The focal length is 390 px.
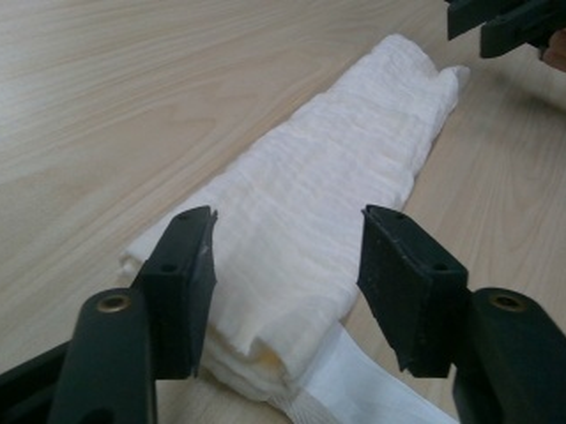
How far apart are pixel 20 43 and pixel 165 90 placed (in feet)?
0.276

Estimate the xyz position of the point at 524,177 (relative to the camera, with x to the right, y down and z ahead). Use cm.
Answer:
(16.5, -2.4, 27.7)

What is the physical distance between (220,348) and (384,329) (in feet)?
0.188

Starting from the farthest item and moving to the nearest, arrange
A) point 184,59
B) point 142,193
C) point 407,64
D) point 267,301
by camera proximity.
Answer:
1. point 407,64
2. point 184,59
3. point 142,193
4. point 267,301

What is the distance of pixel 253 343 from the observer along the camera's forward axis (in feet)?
0.396

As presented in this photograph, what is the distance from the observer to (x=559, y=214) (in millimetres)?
260

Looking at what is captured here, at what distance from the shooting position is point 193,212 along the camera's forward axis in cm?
9.8

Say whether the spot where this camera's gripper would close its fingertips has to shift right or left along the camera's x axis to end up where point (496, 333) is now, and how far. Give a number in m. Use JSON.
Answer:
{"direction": "right", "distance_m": 0.033}

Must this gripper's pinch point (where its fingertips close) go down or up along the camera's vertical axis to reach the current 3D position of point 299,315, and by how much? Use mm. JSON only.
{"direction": "down", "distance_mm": 28}

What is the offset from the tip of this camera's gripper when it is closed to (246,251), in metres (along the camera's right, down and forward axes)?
(-0.014, 0.007, 0.029)

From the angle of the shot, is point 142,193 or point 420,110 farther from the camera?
point 420,110

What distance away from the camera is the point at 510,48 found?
0.269 meters

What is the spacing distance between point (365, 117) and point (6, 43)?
7.99 inches

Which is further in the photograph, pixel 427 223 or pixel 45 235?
pixel 427 223

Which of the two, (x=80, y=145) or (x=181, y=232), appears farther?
(x=80, y=145)

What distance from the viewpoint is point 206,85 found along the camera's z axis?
23.1 cm

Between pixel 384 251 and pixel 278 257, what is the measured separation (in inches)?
2.51

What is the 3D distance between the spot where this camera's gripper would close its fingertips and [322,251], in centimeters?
4.2

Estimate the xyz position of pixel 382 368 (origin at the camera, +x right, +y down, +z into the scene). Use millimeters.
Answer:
(38, 60, 151)

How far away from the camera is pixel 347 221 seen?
0.167 meters

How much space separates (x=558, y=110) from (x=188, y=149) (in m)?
0.354

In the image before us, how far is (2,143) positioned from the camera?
158 mm

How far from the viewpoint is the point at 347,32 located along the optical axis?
345 millimetres

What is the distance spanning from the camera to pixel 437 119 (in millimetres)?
252

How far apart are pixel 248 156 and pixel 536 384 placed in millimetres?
143

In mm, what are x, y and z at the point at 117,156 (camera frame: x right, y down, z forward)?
(-78, -26, 174)

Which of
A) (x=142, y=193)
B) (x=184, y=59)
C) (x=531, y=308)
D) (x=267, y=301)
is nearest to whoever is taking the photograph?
(x=531, y=308)
